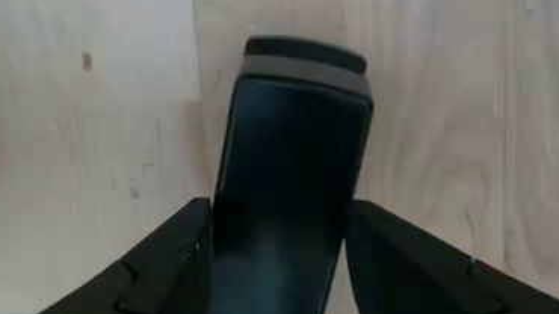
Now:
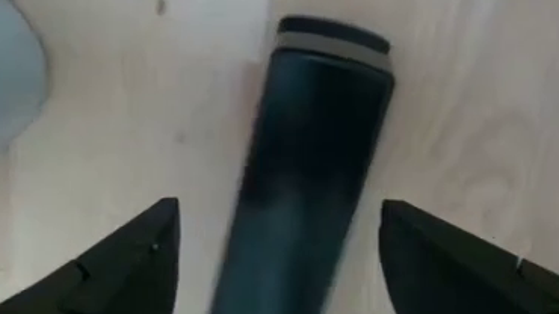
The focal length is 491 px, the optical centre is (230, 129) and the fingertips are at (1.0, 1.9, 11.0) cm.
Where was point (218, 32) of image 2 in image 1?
[150, 76]
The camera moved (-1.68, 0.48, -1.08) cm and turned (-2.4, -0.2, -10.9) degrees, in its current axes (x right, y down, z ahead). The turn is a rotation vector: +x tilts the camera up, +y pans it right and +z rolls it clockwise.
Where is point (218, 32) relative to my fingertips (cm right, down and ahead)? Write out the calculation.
Match in image 1: (150, 76)
Lens distortion: small
With the camera's turn undone = (150, 76) rotated by (2.4, 0.2, 10.9) degrees = (165, 41)
Shift in x = 165 - 218 = -53 px
Pixels from centre = 165 - 230 = -65 px
Depth = (focal length * move right - pixels from centre * move ahead) / shift = (491 * (-1.68) - (-65) * (-1.08)) / (-53) = (-824.88 - 70.2) / (-53) = -895.08 / (-53) = 16.9 cm
Right of the camera = (x - centre x) * depth / focal length = (218 - 230) * 16.9 / 491 = -0.4 cm
Down from the camera = (y - centre y) * depth / focal length = (32 - 129) * 16.9 / 491 = -3.3 cm
From the fingertips = (right, down, depth) - fingertips = (-0.4, -3.3, 16.9) - (1.0, 1.9, 11.0) = (-1.4, -5.2, 5.9) cm
If I closed now, would that point be between the fingertips? no
